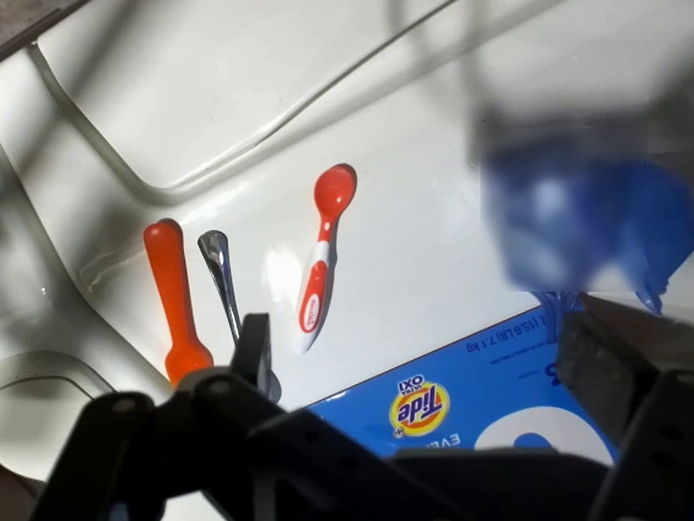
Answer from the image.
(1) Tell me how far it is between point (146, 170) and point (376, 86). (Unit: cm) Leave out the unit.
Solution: 16.5
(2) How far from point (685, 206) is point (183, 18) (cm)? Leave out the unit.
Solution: 33.2
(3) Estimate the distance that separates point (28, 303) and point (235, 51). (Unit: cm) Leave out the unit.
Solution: 23.8
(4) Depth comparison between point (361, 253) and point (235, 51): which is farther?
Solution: point (361, 253)
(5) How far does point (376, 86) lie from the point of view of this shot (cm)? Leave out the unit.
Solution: 33.5
